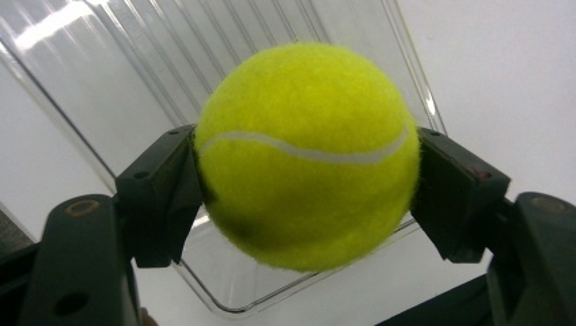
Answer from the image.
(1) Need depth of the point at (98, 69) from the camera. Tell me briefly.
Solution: The z-distance from the camera to the point at (98, 69) is 14.5 cm.
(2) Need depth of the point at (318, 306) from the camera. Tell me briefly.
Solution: The z-distance from the camera to the point at (318, 306) is 20.4 cm.
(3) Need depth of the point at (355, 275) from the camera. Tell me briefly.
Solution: The z-distance from the camera to the point at (355, 275) is 19.9 cm.
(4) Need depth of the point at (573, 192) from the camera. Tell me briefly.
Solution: The z-distance from the camera to the point at (573, 192) is 19.5 cm.
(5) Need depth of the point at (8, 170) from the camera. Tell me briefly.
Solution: The z-distance from the camera to the point at (8, 170) is 15.6 cm.
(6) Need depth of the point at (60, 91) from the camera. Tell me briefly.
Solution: The z-distance from the camera to the point at (60, 91) is 14.7 cm.
